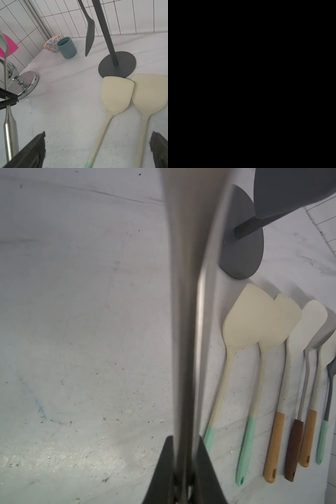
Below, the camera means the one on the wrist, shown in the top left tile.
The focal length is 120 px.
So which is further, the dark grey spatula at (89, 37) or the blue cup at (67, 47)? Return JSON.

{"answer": "blue cup"}

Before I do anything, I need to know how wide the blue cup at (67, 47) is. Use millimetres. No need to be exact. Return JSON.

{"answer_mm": 73}

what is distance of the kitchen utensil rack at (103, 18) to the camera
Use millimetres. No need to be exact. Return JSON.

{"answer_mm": 336}

